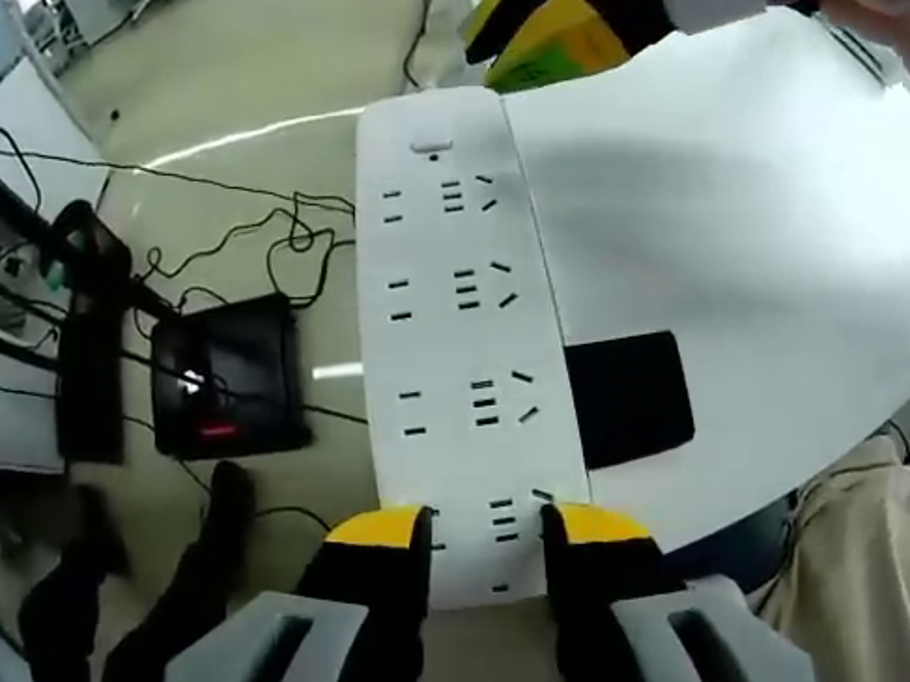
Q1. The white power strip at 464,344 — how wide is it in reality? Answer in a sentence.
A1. Side to side, the width of the white power strip at 464,344 is about 71mm.

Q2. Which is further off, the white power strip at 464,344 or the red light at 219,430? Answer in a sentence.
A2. Ranking the white power strip at 464,344 and the red light at 219,430 by depth, the farther comes out as the red light.

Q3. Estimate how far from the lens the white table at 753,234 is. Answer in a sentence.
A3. The depth of the white table at 753,234 is 188mm.

